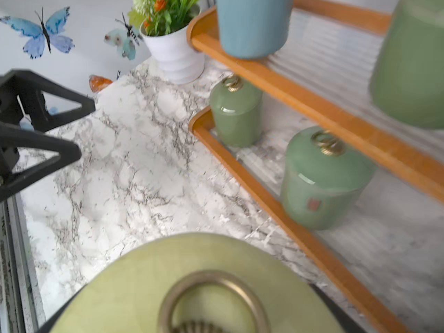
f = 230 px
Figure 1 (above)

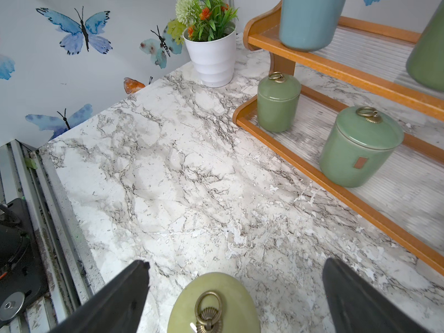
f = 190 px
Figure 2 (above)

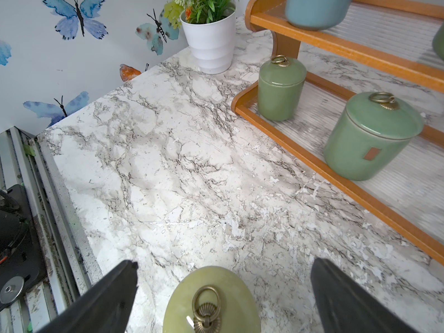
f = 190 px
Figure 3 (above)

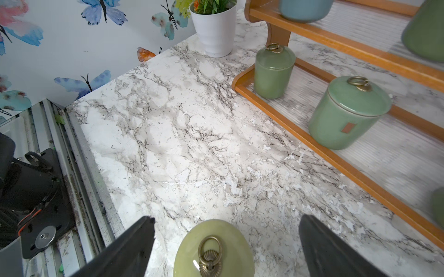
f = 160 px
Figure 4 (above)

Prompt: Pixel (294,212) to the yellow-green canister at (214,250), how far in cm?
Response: It's about 15.2 cm.

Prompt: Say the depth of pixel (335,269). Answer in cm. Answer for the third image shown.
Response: Looks like 8.2 cm.

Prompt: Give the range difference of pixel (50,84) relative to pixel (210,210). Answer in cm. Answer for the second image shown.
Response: by 16.7 cm

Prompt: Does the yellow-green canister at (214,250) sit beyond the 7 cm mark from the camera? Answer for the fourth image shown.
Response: Yes.

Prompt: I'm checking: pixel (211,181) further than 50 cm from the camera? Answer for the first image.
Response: No.

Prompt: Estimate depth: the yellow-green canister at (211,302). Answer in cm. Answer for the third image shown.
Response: It's 14.8 cm away.

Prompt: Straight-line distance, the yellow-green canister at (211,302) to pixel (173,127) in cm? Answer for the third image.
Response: 31.7 cm or so.

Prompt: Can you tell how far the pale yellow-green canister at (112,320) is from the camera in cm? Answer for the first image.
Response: Roughly 5.4 cm.

